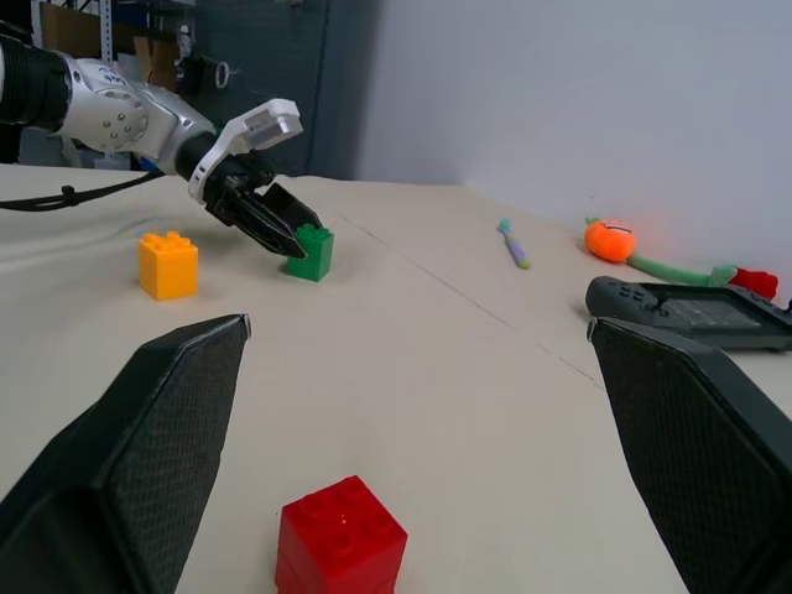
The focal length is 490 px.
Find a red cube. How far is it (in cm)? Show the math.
Location: (342, 543)
Edge pixels: (280, 535), (406, 535)
Apparent size = 406 - 280 = 126 px
True size: about 4.2 cm
Depth = focal length * true size / apparent size = 490 * 4.2 / 126 = 16.3 cm
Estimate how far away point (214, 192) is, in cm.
39.4
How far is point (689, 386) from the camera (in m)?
0.070
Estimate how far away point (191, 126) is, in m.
0.402
